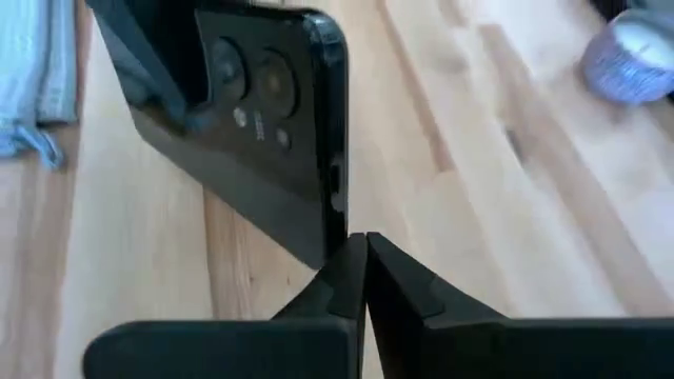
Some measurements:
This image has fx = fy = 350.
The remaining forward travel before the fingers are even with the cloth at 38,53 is 13.6 centimeters.
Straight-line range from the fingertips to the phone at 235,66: 6.6 centimeters.
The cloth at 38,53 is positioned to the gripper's left.
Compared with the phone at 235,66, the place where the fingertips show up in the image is lower.
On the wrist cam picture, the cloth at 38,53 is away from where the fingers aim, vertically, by 6.1 centimeters up.
